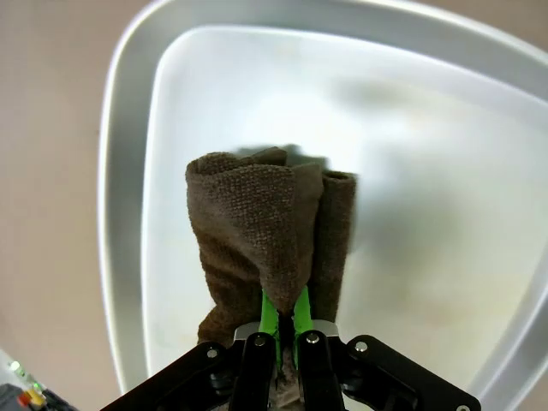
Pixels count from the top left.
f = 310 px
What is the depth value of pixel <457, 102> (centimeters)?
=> approx. 12.8 cm
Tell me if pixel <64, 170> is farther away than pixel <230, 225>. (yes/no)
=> yes
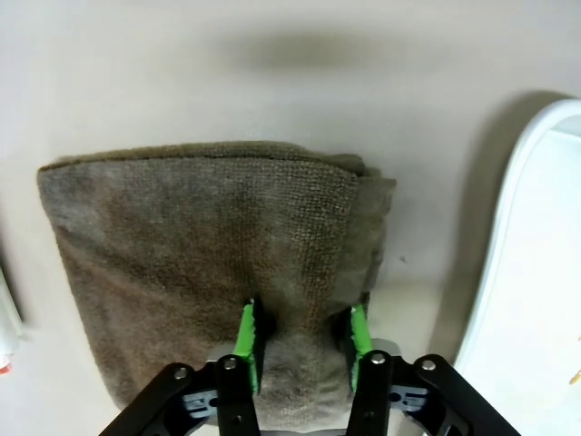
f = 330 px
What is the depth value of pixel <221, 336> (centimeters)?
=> approx. 14.8 cm
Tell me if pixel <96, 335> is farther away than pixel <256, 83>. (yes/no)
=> yes
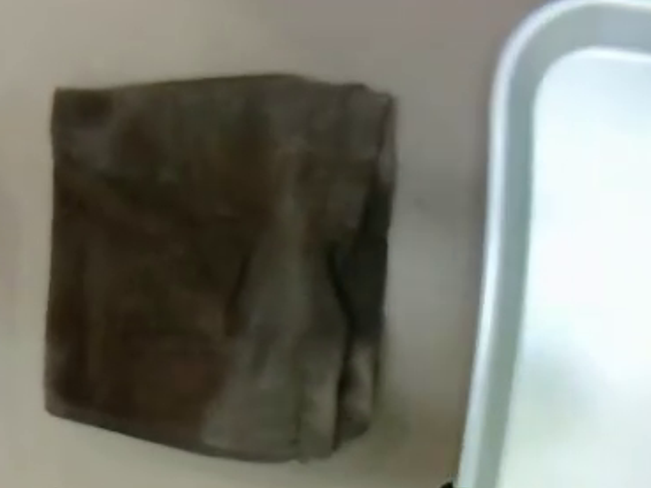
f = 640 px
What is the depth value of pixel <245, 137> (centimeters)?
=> approx. 27.2 cm
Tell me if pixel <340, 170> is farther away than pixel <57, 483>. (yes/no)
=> no
